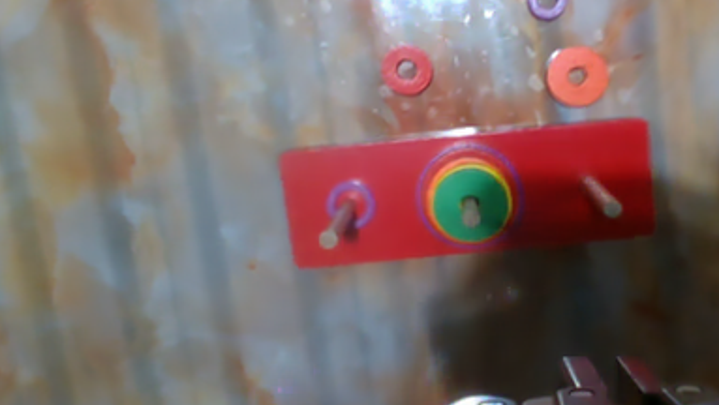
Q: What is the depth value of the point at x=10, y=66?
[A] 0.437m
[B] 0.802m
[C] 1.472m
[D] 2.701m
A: [A]
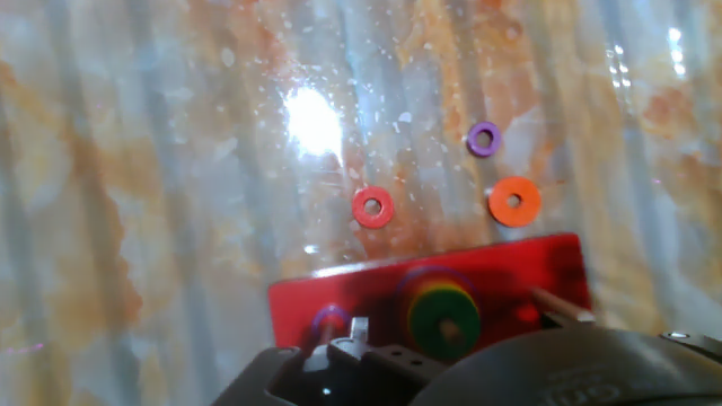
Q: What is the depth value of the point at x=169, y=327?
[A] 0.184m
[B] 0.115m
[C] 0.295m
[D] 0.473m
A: [C]
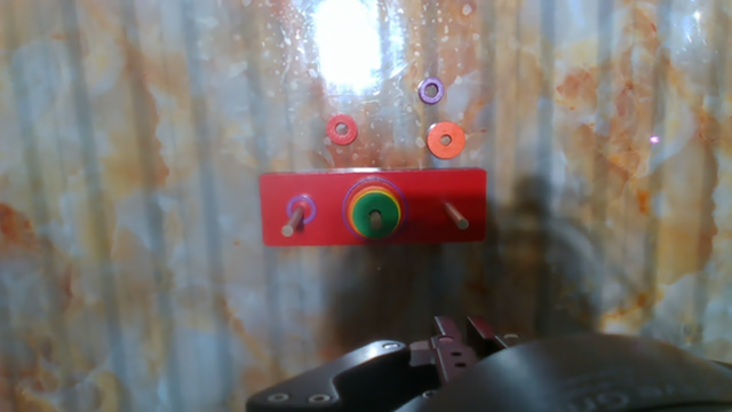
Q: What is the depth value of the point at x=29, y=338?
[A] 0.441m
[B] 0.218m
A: [A]
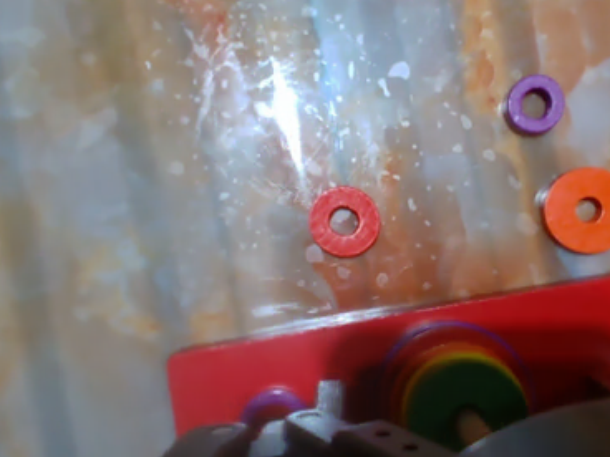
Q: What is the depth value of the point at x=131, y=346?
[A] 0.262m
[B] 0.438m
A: [A]
